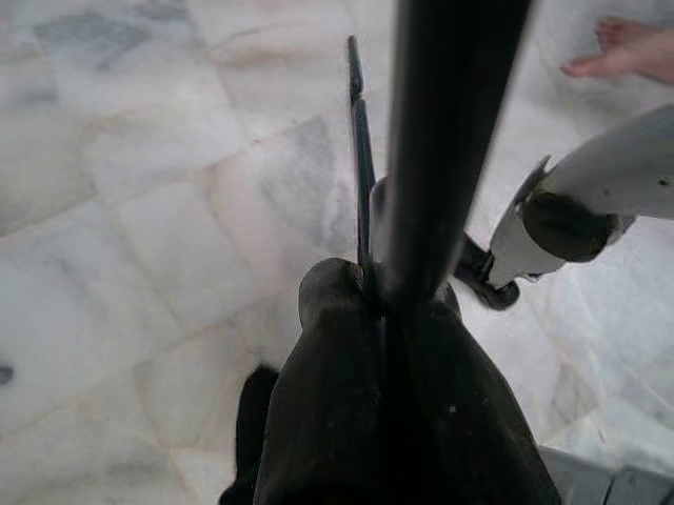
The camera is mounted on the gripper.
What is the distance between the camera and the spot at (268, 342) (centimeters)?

71.6 cm

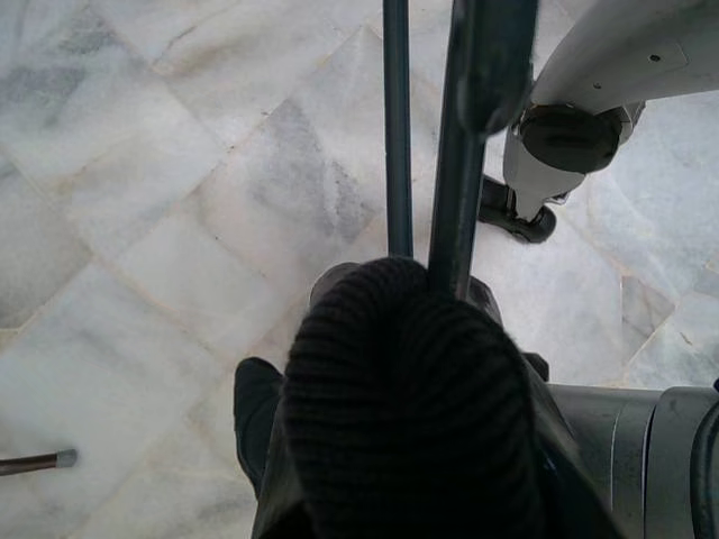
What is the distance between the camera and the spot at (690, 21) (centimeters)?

22.6 cm

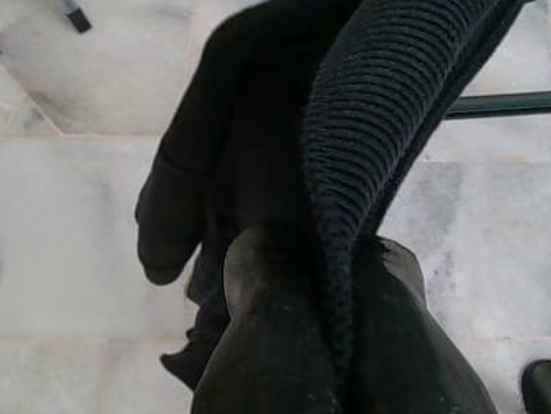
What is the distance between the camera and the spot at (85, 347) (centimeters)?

71.1 cm

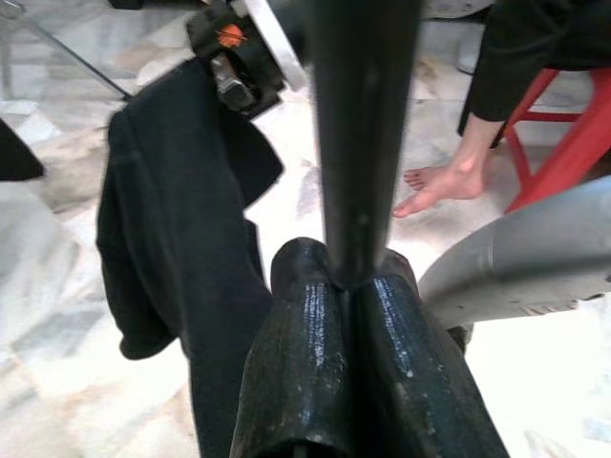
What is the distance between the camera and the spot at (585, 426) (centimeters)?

76.1 cm

